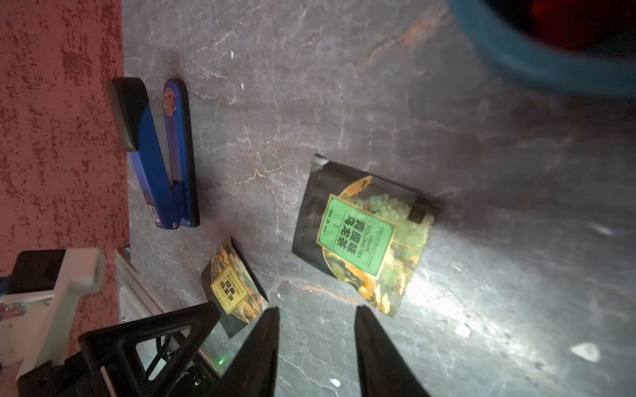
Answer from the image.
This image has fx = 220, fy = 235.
How wide is the green-label tea bag from the gripper's point of view? In m, please. Answer: 0.090
Give me the range from the camera to the green-label tea bag. In m, please. Answer: 0.151
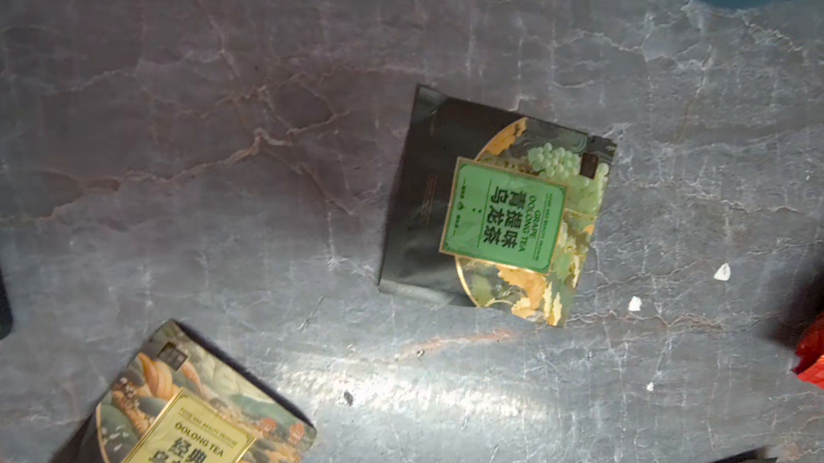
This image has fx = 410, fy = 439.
Give me the range from the camera to the green-label tea bag. In m, please. Answer: 0.174
